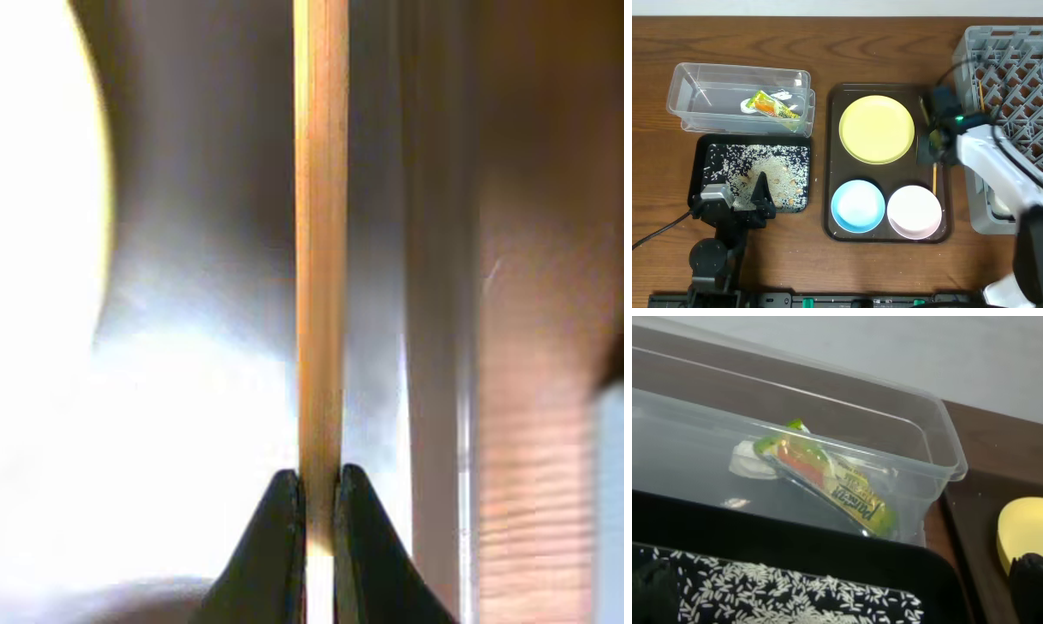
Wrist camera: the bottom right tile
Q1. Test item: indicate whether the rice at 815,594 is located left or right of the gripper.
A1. left

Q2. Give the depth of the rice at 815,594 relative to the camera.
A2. 27.1 cm

